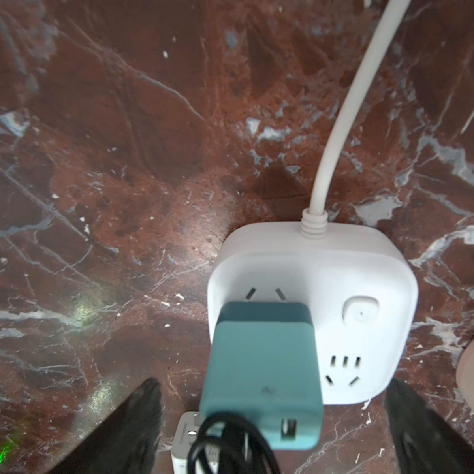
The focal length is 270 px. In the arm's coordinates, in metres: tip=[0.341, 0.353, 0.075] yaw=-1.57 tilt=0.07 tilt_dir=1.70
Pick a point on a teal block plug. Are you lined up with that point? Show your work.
Teal block plug: at (261, 360)
Spot straight below the gripper: (267, 391)
Error right in the image ≈ -0.003 m
Error up in the image ≈ 0.006 m
Image right, in the arm's axes = (cos(yaw), sin(yaw)) = (cos(-1.57), sin(-1.57)) = (0.001, -1.000)
Image up, in the arm's axes = (-sin(yaw), cos(yaw)) = (1.000, 0.001)
Move = error right × image right + error up × image up = -0.003 × (0.001, -1.000) + 0.006 × (1.000, 0.001) = (0.006, 0.003) m
Goal = tip + move = (0.341, 0.353) + (0.006, 0.003) = (0.347, 0.356) m
Distance to move = √(0.006² + 0.003²) = 0.007 m
Lined up (within 0.02 m)? 0.007 < 0.02, so yes
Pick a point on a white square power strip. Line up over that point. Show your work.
White square power strip: at (352, 263)
Spot straight below the gripper: (267, 391)
Error right in the image ≈ 0.034 m
Error up in the image ≈ 0.027 m
Image right, in the arm's axes = (cos(yaw), sin(yaw)) = (cos(-1.57), sin(-1.57)) = (0.001, -1.000)
Image up, in the arm's axes = (-sin(yaw), cos(yaw)) = (1.000, 0.001)
Move = error right × image right + error up × image up = 0.034 × (0.001, -1.000) + 0.027 × (1.000, 0.001) = (0.027, -0.034) m
Goal = tip + move = (0.341, 0.353) + (0.027, -0.034) = (0.368, 0.319) m
Distance to move = √(0.027² + (-0.034)²) = 0.043 m
Already lined up (within 0.02 m)? 0.043 ≥ 0.02, so no
